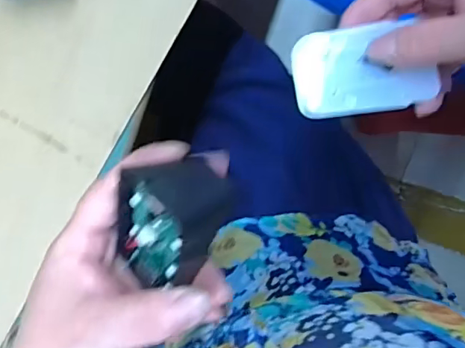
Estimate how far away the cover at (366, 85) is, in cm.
25.7
